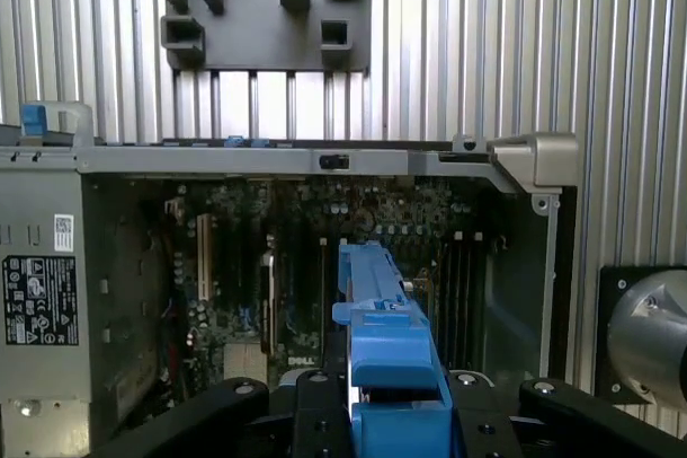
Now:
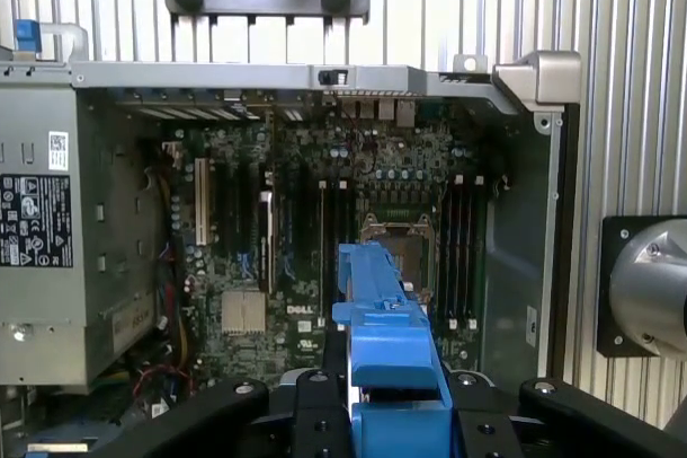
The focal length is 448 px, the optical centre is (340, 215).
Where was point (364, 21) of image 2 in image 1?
[364, 75]
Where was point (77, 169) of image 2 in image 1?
[82, 250]
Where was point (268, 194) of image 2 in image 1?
[270, 258]
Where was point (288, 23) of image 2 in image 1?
[289, 76]
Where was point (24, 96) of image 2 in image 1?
[30, 181]
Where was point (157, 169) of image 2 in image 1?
[159, 231]
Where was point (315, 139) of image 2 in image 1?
[316, 195]
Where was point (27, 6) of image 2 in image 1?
[31, 62]
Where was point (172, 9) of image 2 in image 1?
[174, 66]
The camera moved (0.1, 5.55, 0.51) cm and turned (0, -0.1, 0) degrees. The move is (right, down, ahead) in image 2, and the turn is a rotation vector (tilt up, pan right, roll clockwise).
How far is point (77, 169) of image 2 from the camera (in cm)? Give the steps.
Same point in image 1: (82, 250)
Lens distortion: small
Corrected for the turn = (82, 250) rotated by (0, 0.1, 0) degrees = (83, 250)
Parallax in y = 250 − 169 = 81 px
Pixels from centre = 250 − 215 = 35 px
Depth = (focal length × move down − pixels from centre × move ahead) / parallax = (448 × 5.55 − 35 × 0.51) / 81 = (2486.4 − 17.85) / 81 = 2468.55 / 81 = 30.5 cm
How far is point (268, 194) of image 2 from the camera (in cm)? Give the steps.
Same point in image 1: (270, 258)
Lens distortion: small
Corrected for the turn = (270, 258) rotated by (0, 0.1, 0) degrees = (271, 258)
Parallax in y = 258 − 194 = 64 px
Pixels from centre = 258 − 215 = 43 px
Depth = (focal length × move down − pixels from centre × move ahead) / parallax = (448 × 5.55 − 43 × 0.51) / 64 = (2486.4 − 21.93) / 64 = 2464.47 / 64 = 38.5 cm
